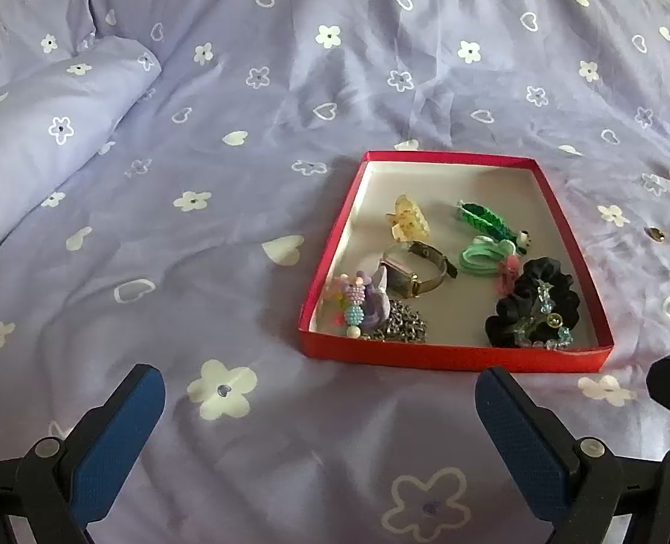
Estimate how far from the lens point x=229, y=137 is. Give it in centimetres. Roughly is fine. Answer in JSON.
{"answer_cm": 50}
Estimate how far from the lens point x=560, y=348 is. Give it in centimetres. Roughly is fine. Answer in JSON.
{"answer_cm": 20}
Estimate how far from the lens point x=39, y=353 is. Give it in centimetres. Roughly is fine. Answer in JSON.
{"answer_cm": 23}
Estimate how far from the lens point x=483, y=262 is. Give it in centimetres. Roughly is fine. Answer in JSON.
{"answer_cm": 29}
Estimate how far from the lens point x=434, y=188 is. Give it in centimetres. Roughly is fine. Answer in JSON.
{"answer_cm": 40}
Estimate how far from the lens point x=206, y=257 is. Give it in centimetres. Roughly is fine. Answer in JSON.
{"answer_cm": 32}
